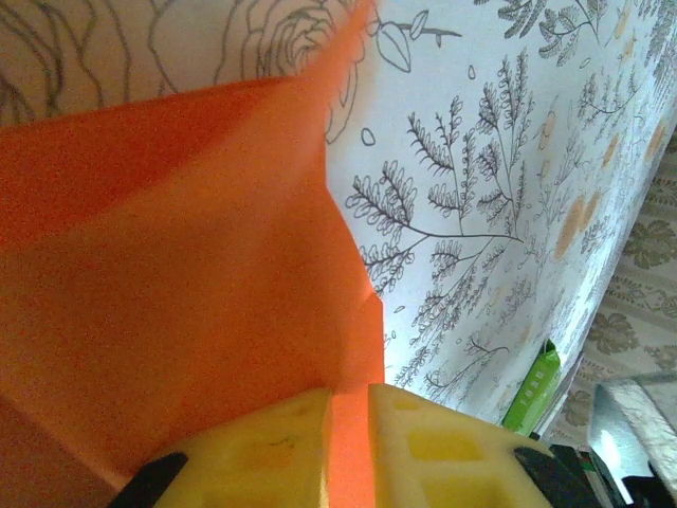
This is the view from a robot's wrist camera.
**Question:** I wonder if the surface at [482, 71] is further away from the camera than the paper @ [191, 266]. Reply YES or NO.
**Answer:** YES

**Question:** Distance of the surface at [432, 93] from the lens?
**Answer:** 8.7cm, roughly.

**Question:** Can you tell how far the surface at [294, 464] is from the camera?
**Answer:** The depth is 6.1cm.

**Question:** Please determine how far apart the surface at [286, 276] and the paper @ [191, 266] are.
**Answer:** The distance is about 1.8cm.

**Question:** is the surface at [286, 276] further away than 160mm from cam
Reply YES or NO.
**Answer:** NO

